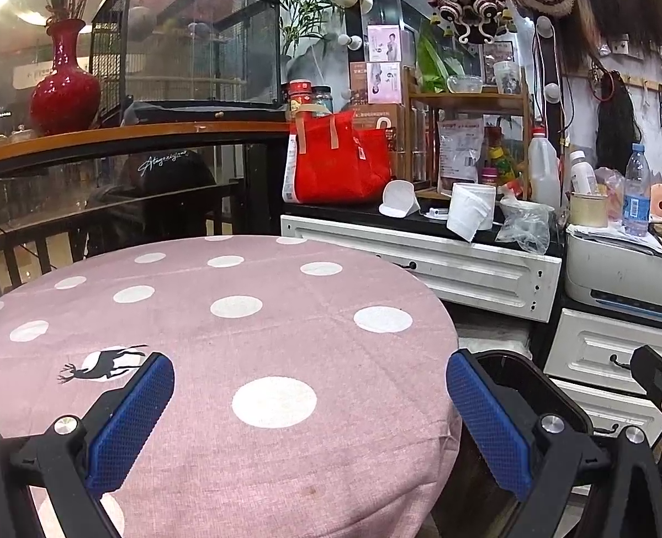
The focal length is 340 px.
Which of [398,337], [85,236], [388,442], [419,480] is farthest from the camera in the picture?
[85,236]

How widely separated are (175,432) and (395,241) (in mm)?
685

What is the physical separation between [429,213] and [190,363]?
700 millimetres

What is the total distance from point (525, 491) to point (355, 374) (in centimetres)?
25.8

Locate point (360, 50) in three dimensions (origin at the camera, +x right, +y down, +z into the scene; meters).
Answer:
(0.122, -0.810, 1.073)

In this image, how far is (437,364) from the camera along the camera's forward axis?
1.047 feet

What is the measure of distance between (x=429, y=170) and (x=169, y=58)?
0.979m

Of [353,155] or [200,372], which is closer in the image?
[200,372]

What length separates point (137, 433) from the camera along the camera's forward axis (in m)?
0.079

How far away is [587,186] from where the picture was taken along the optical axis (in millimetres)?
573

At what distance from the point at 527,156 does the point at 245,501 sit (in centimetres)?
88.0

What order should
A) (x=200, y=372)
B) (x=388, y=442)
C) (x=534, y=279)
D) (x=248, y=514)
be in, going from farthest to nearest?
(x=534, y=279)
(x=200, y=372)
(x=388, y=442)
(x=248, y=514)

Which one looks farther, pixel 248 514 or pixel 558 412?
pixel 558 412

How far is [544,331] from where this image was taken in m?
0.668

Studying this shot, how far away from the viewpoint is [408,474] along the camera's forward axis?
198mm

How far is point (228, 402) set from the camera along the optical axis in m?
0.265

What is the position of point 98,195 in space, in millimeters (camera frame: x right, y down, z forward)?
(-986, -309, 1170)

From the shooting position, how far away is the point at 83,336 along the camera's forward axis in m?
0.344

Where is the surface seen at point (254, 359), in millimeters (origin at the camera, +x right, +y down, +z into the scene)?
(-77, 93, 331)

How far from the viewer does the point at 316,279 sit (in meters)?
0.541

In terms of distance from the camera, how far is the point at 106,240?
45.35 inches

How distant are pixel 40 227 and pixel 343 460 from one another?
1281 mm

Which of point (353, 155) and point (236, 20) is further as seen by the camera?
point (236, 20)
